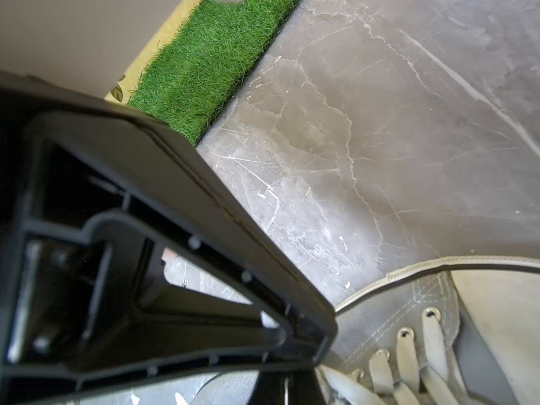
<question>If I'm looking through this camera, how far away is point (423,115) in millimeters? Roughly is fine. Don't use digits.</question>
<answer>One hundred ninety-one millimetres</answer>
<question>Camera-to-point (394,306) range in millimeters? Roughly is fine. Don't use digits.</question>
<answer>One hundred twenty-five millimetres</answer>
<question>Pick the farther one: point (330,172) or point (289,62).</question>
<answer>Point (289,62)</answer>
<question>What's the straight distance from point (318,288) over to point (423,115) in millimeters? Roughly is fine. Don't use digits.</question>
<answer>One hundred sixty-five millimetres</answer>
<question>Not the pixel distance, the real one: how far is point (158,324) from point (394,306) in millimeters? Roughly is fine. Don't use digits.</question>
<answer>One hundred nineteen millimetres</answer>
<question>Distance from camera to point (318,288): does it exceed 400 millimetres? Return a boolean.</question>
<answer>False</answer>
